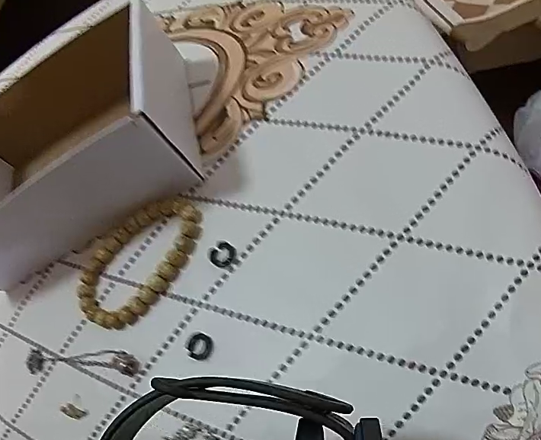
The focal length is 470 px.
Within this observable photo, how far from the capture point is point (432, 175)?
228 mm

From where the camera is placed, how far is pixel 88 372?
9.91 inches

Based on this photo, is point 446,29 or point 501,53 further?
point 501,53

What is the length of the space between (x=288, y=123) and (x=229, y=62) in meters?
0.082

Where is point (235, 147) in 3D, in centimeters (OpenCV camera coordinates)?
(-2.1, -4.4, 28.1)

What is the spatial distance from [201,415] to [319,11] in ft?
0.894

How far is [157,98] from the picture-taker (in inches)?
9.62

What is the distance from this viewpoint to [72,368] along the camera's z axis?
258mm

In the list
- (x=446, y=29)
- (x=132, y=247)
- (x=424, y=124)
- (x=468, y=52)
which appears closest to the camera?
(x=424, y=124)

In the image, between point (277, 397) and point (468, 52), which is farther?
point (468, 52)

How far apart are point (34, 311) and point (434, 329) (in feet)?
0.833

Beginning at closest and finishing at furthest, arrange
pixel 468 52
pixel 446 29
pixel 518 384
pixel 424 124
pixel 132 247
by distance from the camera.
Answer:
pixel 518 384 < pixel 424 124 < pixel 132 247 < pixel 446 29 < pixel 468 52

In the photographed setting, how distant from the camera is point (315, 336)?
213 millimetres

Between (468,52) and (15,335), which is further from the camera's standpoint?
(468,52)

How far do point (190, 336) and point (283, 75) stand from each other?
17.1 cm

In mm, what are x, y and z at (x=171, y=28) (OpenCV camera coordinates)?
(-87, -164, 371)

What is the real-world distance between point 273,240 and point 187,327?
0.209 ft

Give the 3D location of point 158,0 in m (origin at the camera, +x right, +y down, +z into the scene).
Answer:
(-0.109, -0.210, 0.404)

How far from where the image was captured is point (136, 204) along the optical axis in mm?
277

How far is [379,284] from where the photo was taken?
21.3 cm

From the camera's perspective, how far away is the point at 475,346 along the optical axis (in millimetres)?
184

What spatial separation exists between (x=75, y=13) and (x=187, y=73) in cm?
147.1

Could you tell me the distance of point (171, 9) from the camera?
386 millimetres
